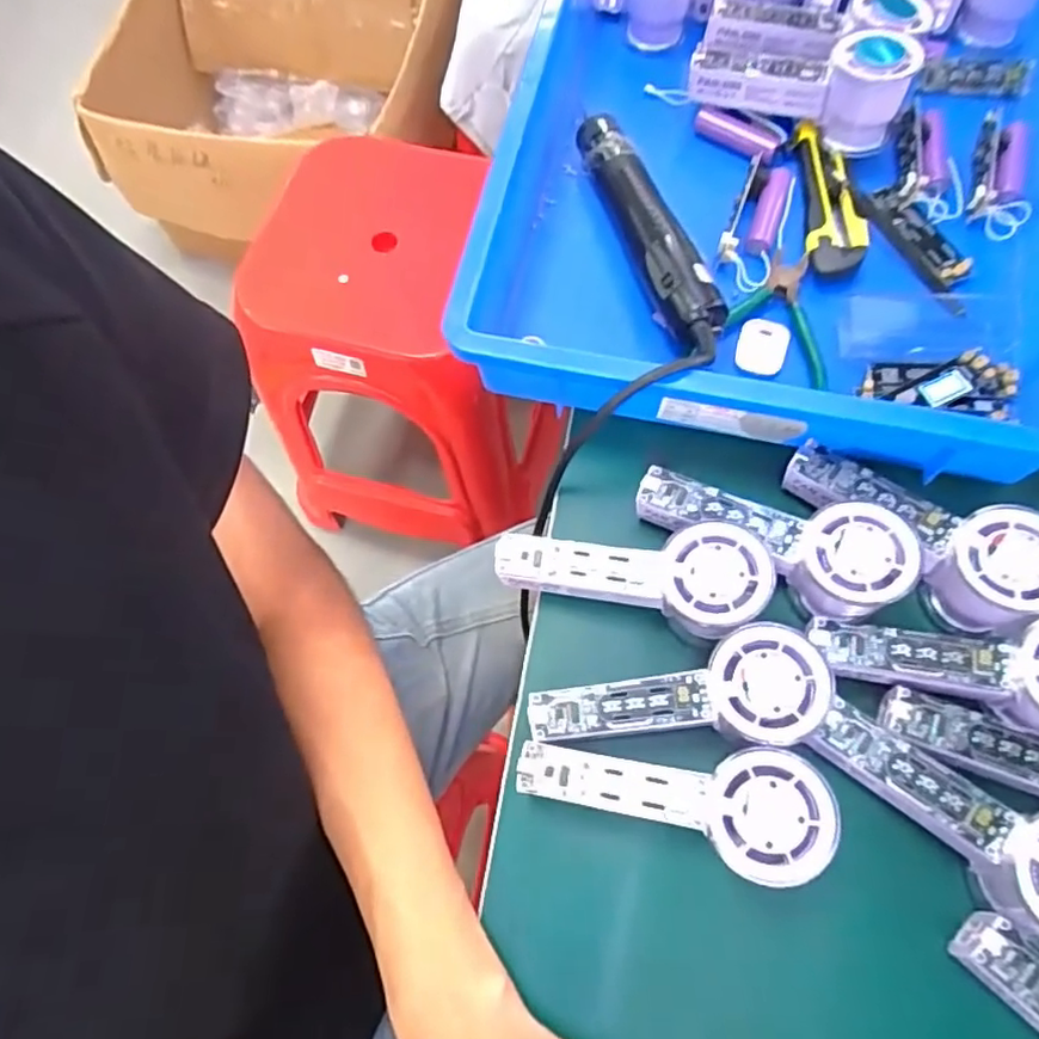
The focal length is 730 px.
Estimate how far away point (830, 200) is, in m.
0.501
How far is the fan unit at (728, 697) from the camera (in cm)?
38.0
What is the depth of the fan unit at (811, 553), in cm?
40.6
